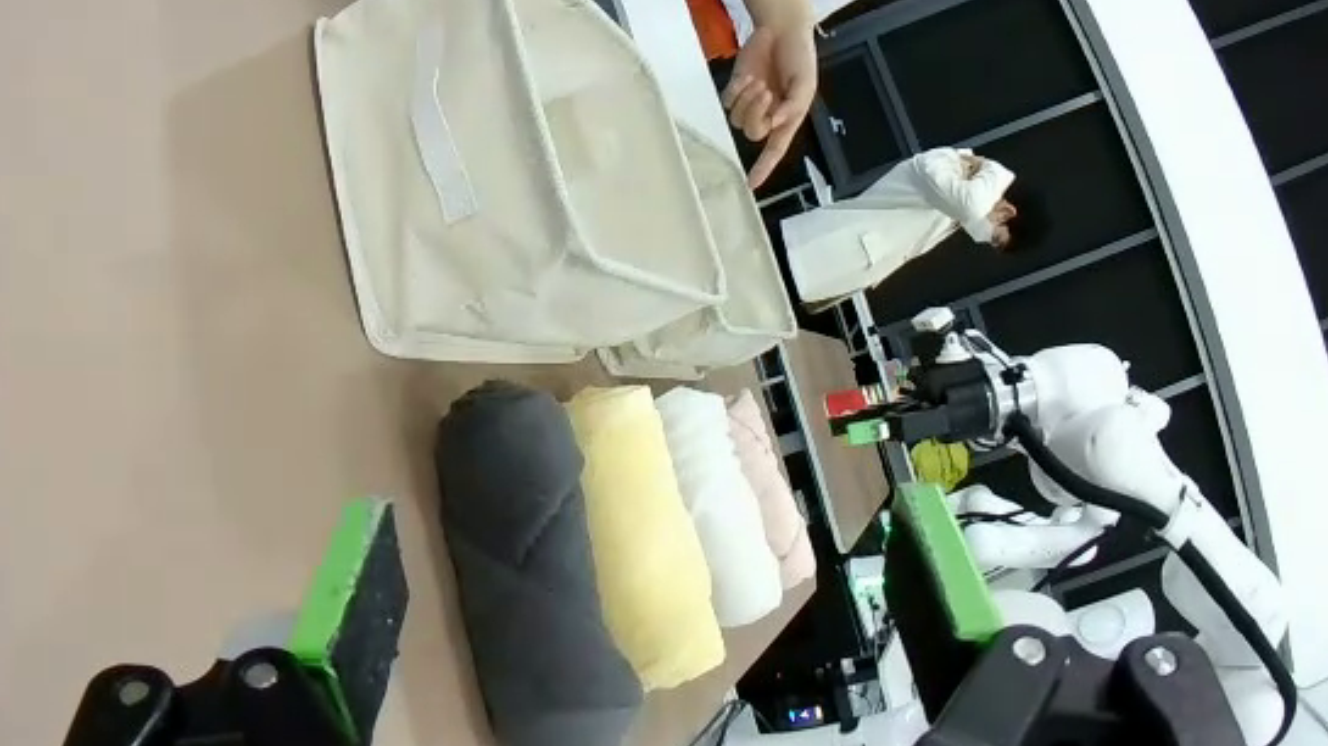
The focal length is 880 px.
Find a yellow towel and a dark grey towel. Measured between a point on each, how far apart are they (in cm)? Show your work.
Yellow towel: pixel (651, 576), depth ≈ 56.8 cm
Dark grey towel: pixel (561, 691), depth ≈ 41.1 cm
Offset across the image ≈ 4.9 cm
Depth offset = 56.8 − 41.1 = 15.7 cm
Distance = √(offset across the image² + depth offset²) = √(4.9² + 15.7²) = 16.4 cm
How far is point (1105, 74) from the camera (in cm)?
373.8
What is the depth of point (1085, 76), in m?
3.80
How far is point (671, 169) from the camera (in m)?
0.72
